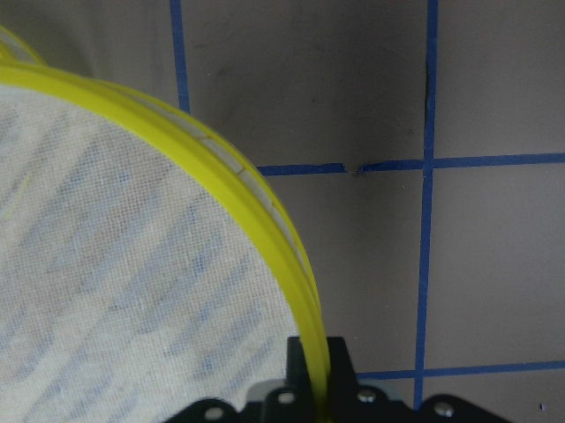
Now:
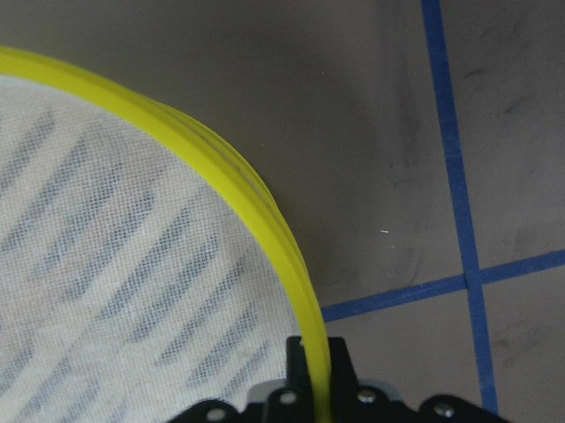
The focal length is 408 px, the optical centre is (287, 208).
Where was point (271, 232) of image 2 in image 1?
moved
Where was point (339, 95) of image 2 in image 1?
[115, 44]
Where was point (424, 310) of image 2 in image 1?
hidden
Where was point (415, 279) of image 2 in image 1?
hidden
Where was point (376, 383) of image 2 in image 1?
on the gripper
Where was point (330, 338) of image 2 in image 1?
on the gripper
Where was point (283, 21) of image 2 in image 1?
out of view
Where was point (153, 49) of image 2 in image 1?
out of view
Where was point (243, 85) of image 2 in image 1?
[59, 27]
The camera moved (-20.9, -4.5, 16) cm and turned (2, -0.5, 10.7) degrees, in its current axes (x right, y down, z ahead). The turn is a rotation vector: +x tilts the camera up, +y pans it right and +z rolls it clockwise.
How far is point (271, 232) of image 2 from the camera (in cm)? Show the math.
Same point in image 1: it moved, so can't triangulate
Depth ≈ 11.0 cm
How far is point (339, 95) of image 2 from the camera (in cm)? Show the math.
Same point in image 1: (115, 44)
Lens distortion: small
Without the rotation = (115, 44) rotated by (-2, 0.5, -10.7) degrees = (95, 95)
Parallax in x = 95 - 339 = -244 px
Pixels from centre = 95 - 287 = -192 px
Depth = (focal length * move right - pixels from centre * move ahead) / parallax = (408 * (-20.9) - (-192) * 16) / (-244) = (-8527.2 - (-3072)) / (-244) = -5455.2 / (-244) = 22.4 cm
